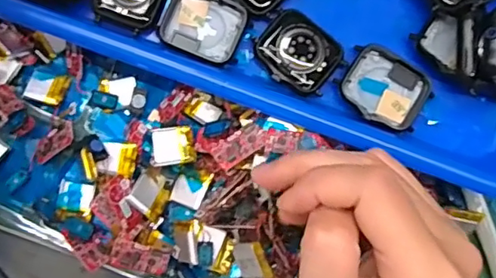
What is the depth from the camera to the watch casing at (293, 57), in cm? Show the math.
Edge pixels: (266, 28), (328, 79)
True size across the line of sight ≈ 4.4 cm
Apparent size = √((328 - 266)² + (79 - 28)²) = 80 px
Focal length ≈ 540 px
Depth = focal length × true size / apparent size = 540 × 4.4 / 80 = 29.7 cm
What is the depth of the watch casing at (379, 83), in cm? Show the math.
Edge pixels: (347, 69), (421, 110)
True size across the line of sight ≈ 4.6 cm
Apparent size = √((421 - 347)² + (110 - 69)²) = 85 px
Depth = focal length × true size / apparent size = 540 × 4.6 / 85 = 29.2 cm
